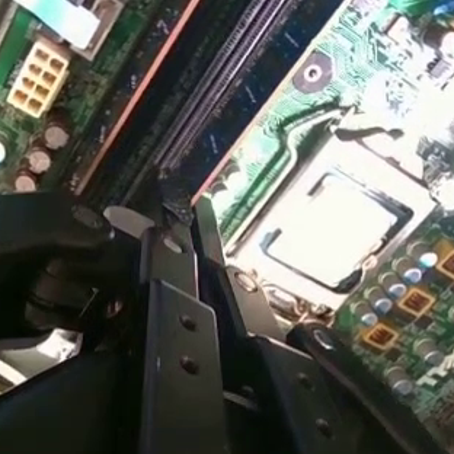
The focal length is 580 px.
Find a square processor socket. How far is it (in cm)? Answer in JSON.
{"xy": [348, 205], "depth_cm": 18.5}
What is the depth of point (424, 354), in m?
0.223
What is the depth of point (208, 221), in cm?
15.3
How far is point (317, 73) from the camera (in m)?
0.167
